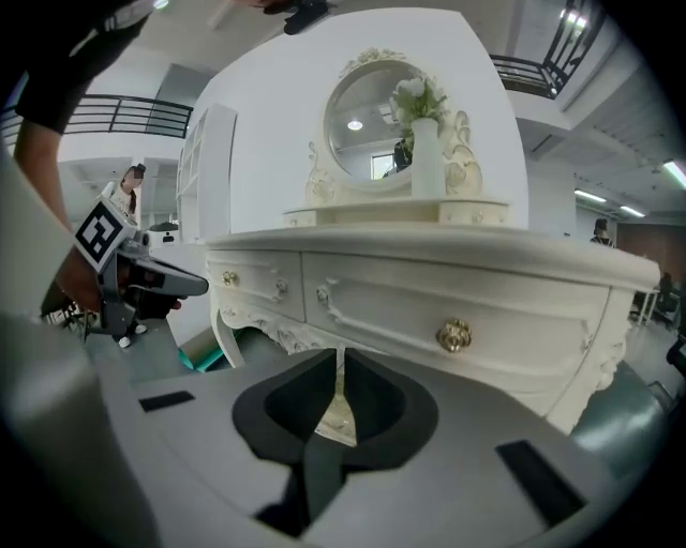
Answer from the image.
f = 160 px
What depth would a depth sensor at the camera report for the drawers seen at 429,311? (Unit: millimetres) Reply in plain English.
The camera is 135 millimeters from the drawers seen at 429,311.
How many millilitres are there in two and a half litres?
There are 2,500 millilitres in two and a half litres.
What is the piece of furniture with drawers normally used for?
It is normally used for storing things such as clothes, cosmetics or small personal items.
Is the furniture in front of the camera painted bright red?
No, it is a white or cream colour.
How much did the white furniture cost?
Can't tell from the photo.
